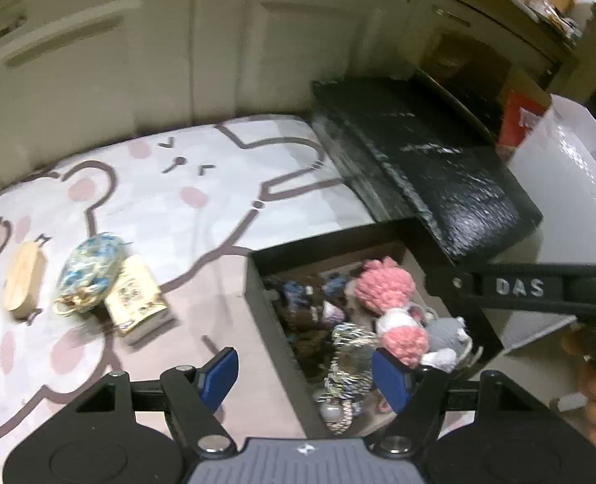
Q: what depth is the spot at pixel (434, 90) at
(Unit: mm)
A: ~441 mm
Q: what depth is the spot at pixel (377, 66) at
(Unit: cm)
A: ~48.2 cm
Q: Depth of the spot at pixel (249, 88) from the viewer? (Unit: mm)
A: ~441 mm
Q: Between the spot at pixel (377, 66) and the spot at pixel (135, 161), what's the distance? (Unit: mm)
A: ~430 mm
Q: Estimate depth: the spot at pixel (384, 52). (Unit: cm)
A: ~45.9 cm
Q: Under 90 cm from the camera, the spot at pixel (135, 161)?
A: yes
